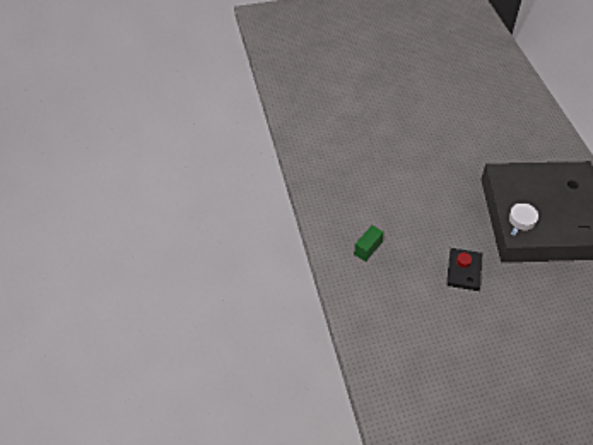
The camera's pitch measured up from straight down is 37°.
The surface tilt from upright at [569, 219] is 89°.
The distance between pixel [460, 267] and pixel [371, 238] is 16 centimetres.
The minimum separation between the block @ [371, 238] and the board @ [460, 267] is 12 centimetres.
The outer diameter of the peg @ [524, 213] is 5 centimetres.
